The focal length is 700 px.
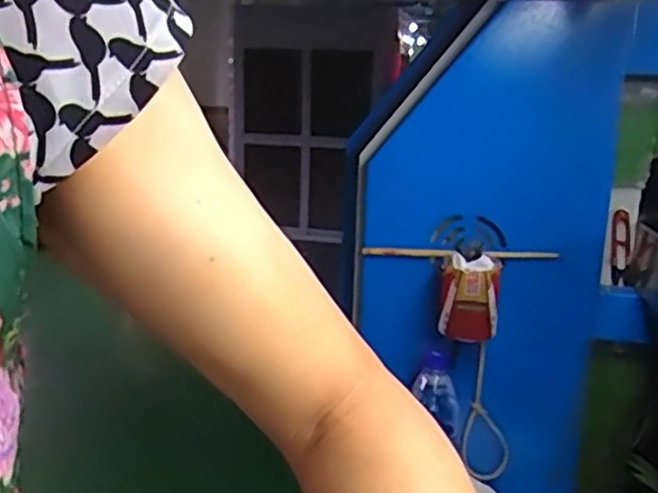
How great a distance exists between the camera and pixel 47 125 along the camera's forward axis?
0.715ft

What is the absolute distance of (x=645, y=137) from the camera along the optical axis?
79.7 centimetres

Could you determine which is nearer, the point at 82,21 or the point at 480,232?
the point at 82,21

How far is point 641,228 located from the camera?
0.827m

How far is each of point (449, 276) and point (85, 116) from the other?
2.002ft

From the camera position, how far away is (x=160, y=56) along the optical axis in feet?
0.770

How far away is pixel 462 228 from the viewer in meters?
0.849

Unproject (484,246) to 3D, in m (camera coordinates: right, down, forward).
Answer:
(0.186, -0.001, 0.839)

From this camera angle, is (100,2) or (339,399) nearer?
(100,2)

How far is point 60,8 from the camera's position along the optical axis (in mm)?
214

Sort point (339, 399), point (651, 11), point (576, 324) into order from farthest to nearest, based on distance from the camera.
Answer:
point (576, 324), point (651, 11), point (339, 399)

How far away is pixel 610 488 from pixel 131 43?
0.941 metres

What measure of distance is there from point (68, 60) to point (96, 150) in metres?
0.030

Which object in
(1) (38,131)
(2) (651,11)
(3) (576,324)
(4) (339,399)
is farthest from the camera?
(3) (576,324)

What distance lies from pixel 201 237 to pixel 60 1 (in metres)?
0.092

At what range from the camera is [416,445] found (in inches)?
12.04

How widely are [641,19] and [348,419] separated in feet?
2.277

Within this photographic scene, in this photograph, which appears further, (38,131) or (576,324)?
(576,324)

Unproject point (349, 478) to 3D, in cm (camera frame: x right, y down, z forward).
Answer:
(0.9, 9.8, 29.8)

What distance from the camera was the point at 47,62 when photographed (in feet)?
0.697

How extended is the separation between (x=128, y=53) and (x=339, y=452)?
0.188m

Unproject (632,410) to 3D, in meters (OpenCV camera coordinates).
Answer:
(0.394, 0.212, 0.912)

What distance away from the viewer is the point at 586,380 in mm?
893
